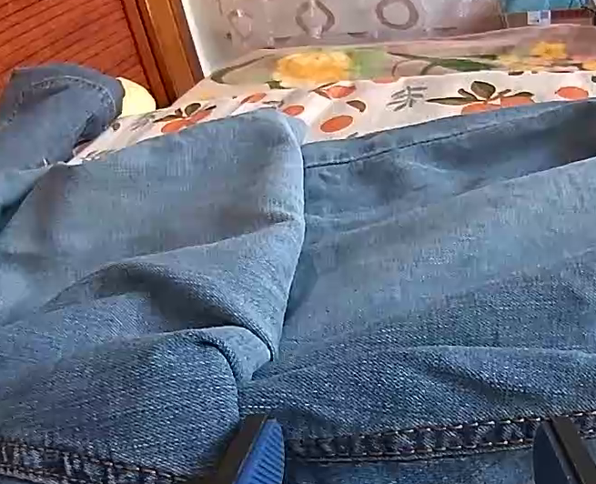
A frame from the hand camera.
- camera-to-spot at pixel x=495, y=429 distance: 0.134 m
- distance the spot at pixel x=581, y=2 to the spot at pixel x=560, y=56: 0.730 m
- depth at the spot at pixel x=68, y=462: 0.123 m
